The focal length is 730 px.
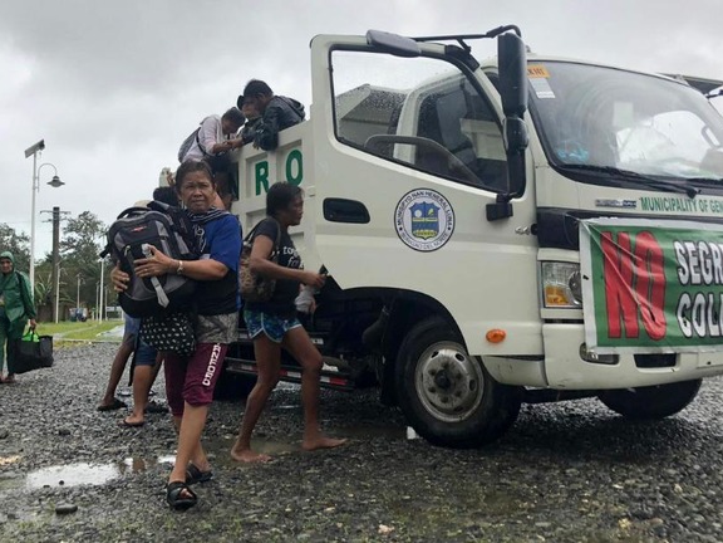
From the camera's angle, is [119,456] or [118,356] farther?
[118,356]

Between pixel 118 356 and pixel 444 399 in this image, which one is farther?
pixel 118 356

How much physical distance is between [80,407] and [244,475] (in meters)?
3.36

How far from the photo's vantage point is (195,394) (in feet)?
11.8

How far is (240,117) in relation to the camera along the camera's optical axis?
19.4ft

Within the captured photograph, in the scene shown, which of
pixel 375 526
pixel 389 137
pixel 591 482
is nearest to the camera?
pixel 375 526

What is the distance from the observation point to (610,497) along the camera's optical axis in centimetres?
365

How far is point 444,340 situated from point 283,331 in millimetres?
987

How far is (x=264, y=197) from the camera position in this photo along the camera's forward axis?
5.40m

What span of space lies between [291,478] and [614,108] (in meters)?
2.94

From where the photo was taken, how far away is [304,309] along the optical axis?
199 inches

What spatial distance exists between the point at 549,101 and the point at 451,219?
3.02 ft

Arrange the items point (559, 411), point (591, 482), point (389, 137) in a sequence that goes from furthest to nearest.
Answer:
point (559, 411)
point (389, 137)
point (591, 482)

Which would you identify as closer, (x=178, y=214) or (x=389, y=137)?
(x=178, y=214)

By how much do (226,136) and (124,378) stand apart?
518cm

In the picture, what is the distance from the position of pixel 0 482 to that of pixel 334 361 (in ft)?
7.36

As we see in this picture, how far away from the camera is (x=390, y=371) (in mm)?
4873

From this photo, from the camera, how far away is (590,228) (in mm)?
3994

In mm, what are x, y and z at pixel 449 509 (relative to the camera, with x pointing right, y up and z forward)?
(418, -1127, 3483)

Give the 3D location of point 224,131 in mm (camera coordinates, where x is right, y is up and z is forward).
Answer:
(-1143, 1163, 6046)

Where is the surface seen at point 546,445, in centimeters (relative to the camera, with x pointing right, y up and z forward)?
(120, -113, 479)

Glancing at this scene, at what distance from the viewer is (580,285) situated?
3982mm

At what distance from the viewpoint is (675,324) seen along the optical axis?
160 inches
